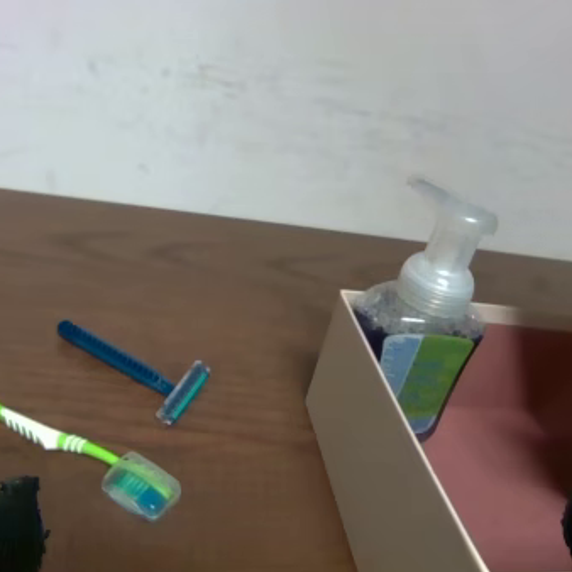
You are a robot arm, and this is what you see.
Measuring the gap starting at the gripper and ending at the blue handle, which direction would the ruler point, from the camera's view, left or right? left
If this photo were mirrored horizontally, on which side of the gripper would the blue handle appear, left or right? right
